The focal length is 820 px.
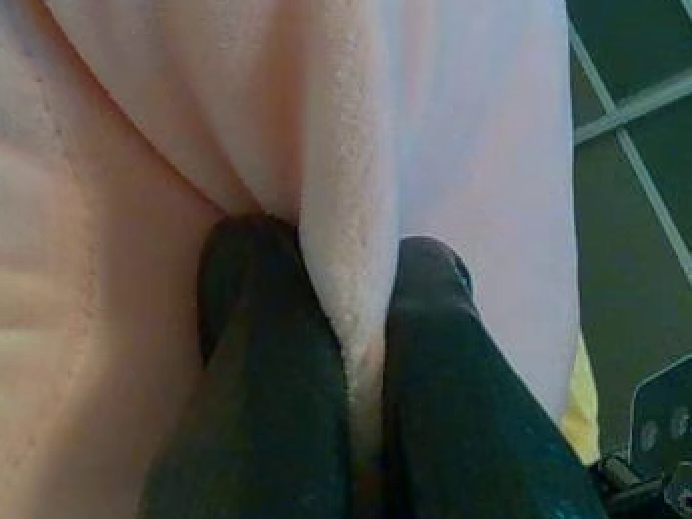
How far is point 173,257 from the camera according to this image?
95 millimetres

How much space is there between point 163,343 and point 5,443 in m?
0.020

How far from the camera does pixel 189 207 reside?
95 millimetres

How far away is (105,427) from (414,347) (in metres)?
0.039

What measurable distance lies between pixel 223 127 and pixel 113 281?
0.022 m

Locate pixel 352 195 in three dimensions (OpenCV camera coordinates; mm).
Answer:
(0, -6, 76)

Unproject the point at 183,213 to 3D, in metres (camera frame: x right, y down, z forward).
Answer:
(-0.019, -0.005, 0.095)

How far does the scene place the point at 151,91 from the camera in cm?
8.9

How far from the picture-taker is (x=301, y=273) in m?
0.077

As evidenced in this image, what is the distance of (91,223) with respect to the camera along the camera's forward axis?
9.3 centimetres

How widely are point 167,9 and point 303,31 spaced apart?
0.051ft

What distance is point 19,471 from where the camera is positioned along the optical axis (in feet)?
0.273

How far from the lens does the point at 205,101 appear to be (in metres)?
0.087

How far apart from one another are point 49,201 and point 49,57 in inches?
0.65

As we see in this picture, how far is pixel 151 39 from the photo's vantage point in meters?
0.085

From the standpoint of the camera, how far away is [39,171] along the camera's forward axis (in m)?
0.090

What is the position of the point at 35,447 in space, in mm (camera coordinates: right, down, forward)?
(-33, 20, 85)
